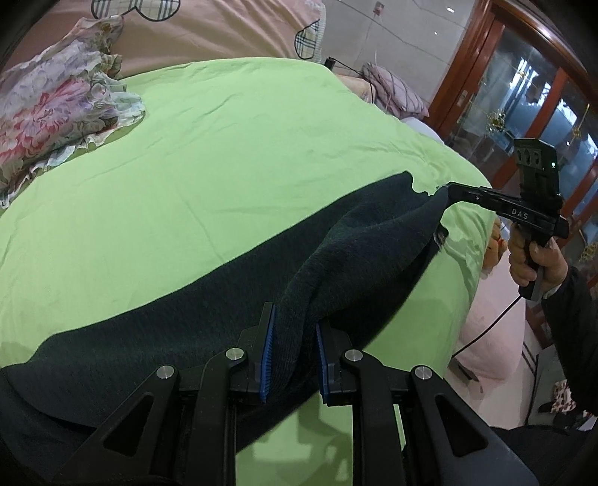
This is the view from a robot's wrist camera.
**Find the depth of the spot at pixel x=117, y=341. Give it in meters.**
0.119 m.

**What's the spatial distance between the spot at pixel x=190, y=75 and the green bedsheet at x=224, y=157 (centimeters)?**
30.0 cm.

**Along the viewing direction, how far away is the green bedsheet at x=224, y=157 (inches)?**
10.5 in.

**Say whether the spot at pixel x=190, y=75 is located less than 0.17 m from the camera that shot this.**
No.

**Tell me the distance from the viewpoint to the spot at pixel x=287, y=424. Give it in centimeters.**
13.3 cm.

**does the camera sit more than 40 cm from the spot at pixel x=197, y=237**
No.

